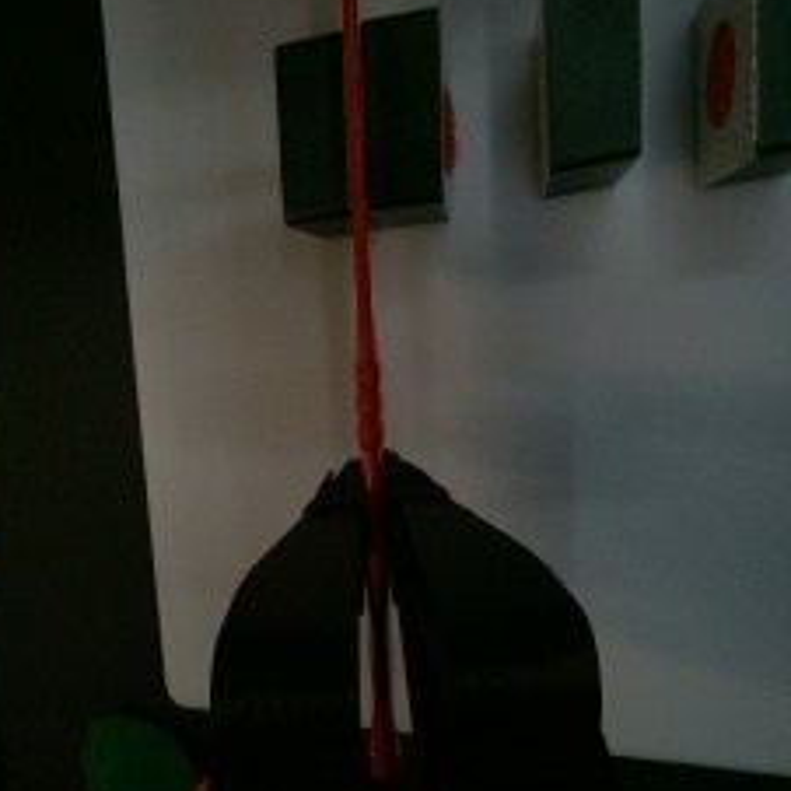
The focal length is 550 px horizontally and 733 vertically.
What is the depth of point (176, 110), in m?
0.21
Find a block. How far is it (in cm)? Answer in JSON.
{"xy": [589, 26], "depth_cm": 13.6}
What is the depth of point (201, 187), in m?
0.21
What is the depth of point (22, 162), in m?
0.24
